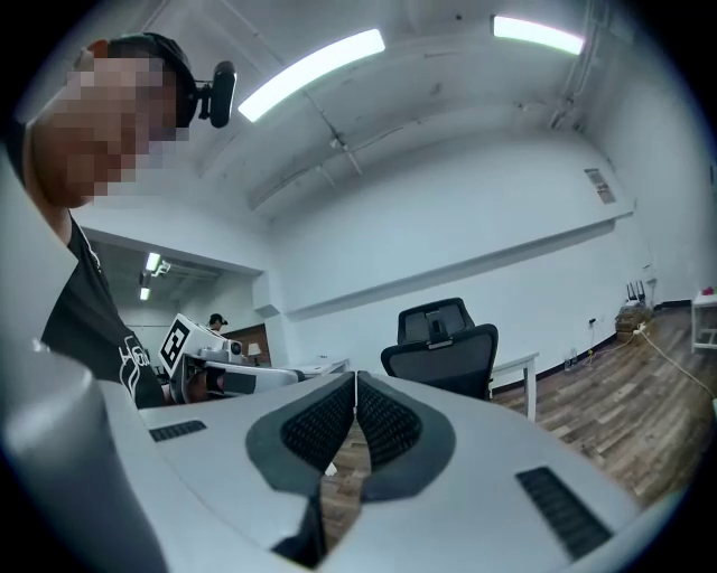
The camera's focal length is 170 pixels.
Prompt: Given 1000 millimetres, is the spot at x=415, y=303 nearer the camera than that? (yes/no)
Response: no

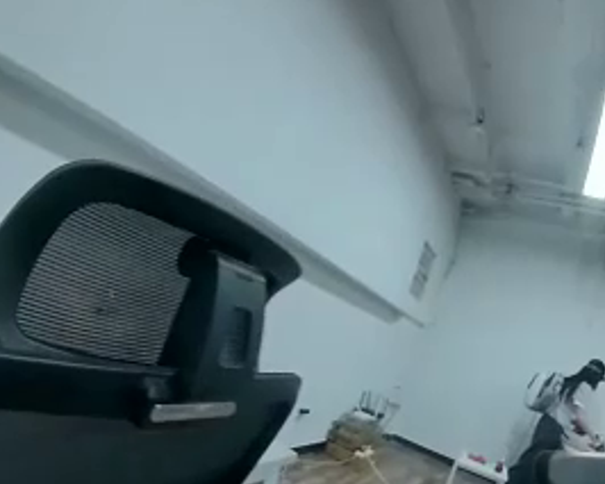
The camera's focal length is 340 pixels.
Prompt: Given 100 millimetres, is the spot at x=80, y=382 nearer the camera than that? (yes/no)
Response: no

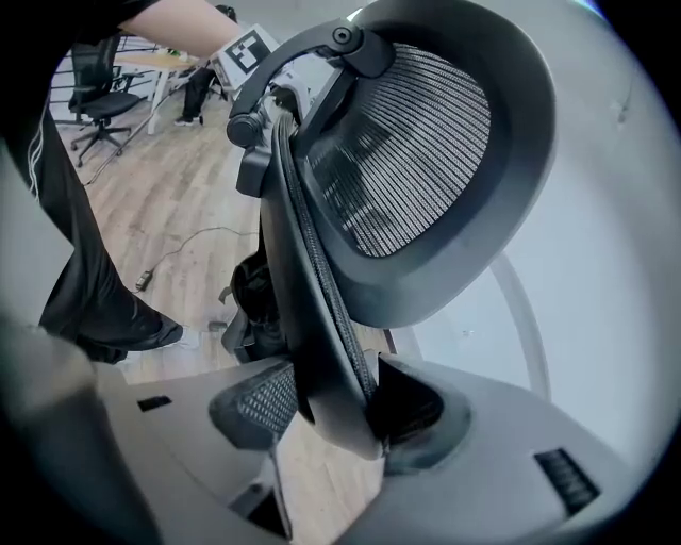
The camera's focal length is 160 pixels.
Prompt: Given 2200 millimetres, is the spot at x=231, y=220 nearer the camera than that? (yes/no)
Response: yes

